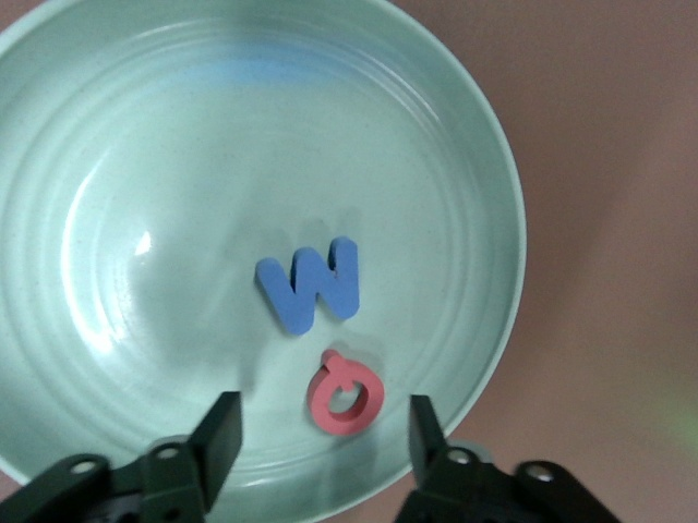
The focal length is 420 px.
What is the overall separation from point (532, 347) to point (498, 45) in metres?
0.144

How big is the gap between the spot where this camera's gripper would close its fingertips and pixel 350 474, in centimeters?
3.4

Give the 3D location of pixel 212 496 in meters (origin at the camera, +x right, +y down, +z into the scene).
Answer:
(-0.042, 0.070, 0.127)

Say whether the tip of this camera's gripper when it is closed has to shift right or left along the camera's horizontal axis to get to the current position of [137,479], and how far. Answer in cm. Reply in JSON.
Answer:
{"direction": "left", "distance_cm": 4.4}

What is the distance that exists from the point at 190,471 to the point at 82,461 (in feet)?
0.090

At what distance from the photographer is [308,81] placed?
0.486 ft

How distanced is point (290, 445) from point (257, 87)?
145 mm

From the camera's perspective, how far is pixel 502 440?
22.8 centimetres

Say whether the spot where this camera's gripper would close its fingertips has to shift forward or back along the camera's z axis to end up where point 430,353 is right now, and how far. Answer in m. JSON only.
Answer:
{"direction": "forward", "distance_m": 0.025}

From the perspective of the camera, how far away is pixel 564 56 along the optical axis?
0.182m

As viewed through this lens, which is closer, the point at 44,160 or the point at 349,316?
the point at 44,160

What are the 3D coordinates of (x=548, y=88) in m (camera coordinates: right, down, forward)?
(0.086, -0.078, 0.184)

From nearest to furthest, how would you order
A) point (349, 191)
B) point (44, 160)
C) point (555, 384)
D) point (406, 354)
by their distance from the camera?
point (44, 160) → point (349, 191) → point (406, 354) → point (555, 384)

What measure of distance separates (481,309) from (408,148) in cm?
7.4

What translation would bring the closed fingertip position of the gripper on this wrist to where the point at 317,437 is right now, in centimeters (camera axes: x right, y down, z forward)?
(-0.5, 1.3, 2.2)

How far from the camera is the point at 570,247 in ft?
0.687

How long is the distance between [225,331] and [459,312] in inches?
3.87

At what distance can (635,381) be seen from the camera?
0.250 metres

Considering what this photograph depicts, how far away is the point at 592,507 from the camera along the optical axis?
9.3 cm

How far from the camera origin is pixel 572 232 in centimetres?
20.7

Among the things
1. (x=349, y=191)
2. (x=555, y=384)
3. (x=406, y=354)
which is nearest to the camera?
(x=349, y=191)

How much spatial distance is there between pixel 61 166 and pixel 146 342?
6.7cm

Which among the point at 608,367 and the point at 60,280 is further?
the point at 608,367

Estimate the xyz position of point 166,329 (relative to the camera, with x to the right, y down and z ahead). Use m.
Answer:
(-0.070, 0.024, 0.157)

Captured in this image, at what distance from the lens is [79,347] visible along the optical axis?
0.489 ft

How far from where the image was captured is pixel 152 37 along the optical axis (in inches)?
4.89

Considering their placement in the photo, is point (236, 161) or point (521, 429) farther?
point (521, 429)
